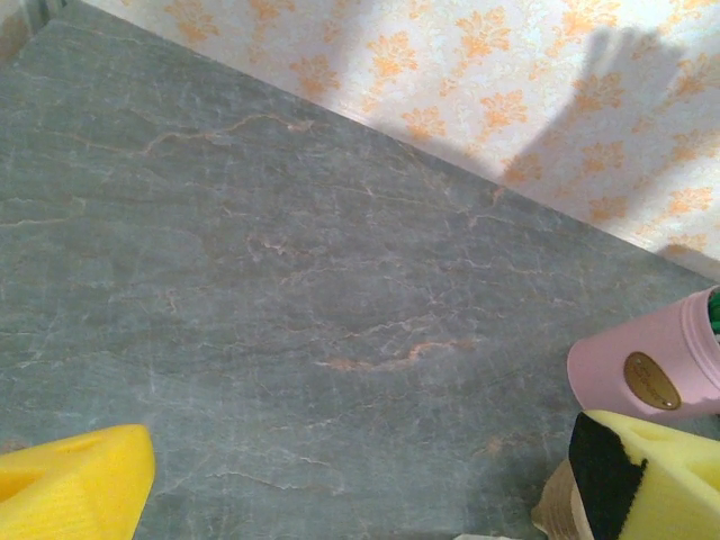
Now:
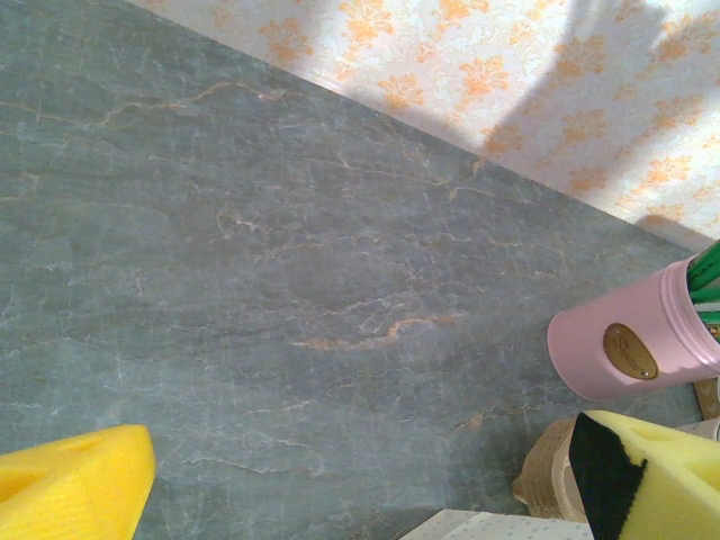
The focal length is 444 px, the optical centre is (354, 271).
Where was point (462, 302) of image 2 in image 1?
[482, 327]
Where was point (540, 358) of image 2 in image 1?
[560, 385]
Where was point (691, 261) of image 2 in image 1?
[712, 291]
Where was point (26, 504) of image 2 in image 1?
on the gripper
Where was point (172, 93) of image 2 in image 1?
[209, 124]
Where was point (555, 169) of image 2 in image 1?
[574, 198]
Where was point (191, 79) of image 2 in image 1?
[226, 111]
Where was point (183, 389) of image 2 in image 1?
[212, 404]
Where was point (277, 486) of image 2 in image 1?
[298, 503]
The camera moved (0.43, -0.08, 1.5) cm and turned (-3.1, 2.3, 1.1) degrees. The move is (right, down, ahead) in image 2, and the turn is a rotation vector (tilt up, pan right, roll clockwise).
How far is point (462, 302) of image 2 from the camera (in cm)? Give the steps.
Same point in image 1: (482, 327)
Lens distortion: small
Without the rotation = (482, 327) rotated by (3.1, -2.3, -1.1) degrees = (463, 300)
Disparity in y = 300 - 302 = -2 px, too small to triangulate
Depth by eye ≈ 46.7 cm
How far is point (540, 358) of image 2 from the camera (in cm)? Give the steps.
Same point in image 1: (560, 385)
Lens distortion: small
Without the rotation = (560, 385) rotated by (3.1, -2.3, -1.1) degrees = (538, 354)
Disparity in y = 354 - 358 = -4 px, too small to triangulate
Depth by eye ≈ 47.5 cm
